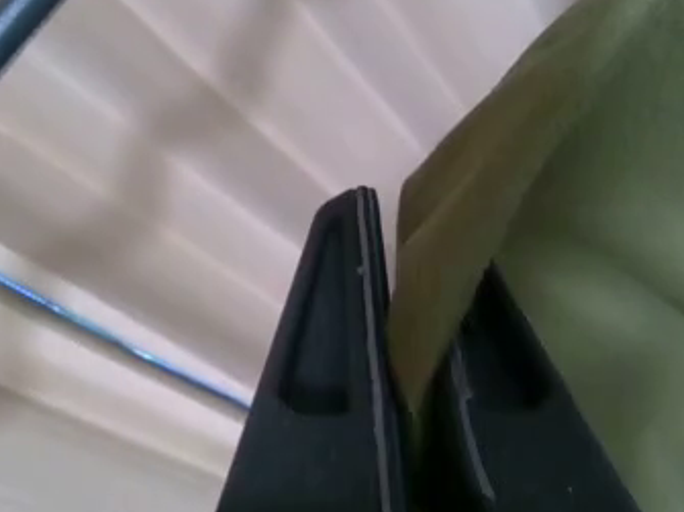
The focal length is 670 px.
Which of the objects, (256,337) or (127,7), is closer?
(127,7)

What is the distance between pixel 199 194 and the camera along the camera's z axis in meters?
0.661

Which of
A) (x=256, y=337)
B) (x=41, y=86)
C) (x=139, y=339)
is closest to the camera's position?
(x=41, y=86)

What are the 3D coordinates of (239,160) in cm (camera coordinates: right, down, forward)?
(-10.7, -10.2, 69.5)

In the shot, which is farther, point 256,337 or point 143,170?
point 256,337

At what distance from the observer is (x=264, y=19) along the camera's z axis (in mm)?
629

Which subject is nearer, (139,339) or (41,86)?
(41,86)

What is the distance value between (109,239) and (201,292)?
13.1 cm

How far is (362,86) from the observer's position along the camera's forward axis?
0.701 meters

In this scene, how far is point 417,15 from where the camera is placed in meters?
0.761

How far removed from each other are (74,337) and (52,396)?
0.395 ft

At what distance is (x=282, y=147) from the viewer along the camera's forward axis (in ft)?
2.485

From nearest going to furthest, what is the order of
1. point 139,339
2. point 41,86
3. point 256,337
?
1. point 41,86
2. point 139,339
3. point 256,337

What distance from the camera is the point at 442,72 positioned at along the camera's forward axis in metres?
0.825

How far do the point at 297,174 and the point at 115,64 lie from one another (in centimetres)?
25.6

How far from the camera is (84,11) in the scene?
0.561 meters

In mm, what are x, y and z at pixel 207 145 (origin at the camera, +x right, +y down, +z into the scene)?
(-134, -111, 660)

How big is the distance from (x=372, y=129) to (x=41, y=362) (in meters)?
0.422

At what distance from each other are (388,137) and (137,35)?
0.965 ft

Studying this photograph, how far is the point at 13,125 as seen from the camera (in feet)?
1.885

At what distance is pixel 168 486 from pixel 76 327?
31.6 cm

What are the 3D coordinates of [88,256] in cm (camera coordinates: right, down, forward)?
(-24.2, -0.1, 63.6)

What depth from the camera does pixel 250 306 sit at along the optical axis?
80.8 cm
